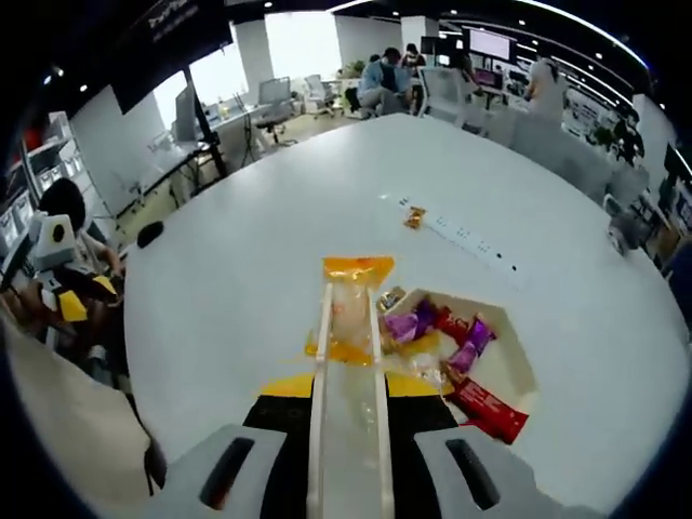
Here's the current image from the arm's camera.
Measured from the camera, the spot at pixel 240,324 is 0.28 meters away.
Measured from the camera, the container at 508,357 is 0.20 meters away.
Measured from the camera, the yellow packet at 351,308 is 0.13 meters away.
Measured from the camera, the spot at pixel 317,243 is 0.36 meters away.
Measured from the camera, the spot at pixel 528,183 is 0.45 meters away.
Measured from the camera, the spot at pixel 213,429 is 0.18 meters away.
